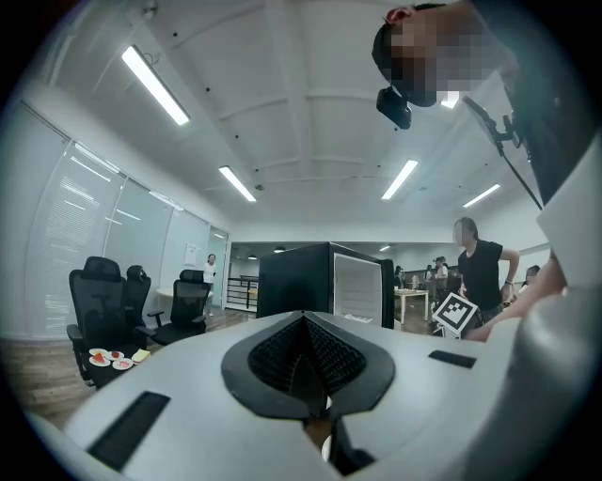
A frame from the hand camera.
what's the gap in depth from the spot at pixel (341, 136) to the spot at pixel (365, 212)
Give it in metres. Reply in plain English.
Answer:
My estimate is 1.44 metres.
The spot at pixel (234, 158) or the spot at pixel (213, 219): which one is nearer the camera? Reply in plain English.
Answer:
It looks like the spot at pixel (234, 158) is nearer.
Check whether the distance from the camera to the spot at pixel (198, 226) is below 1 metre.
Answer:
nope
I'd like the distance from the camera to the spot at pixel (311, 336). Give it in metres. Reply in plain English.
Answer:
The depth is 0.09 metres.
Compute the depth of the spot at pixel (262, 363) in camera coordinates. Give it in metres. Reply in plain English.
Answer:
0.06 metres or so.
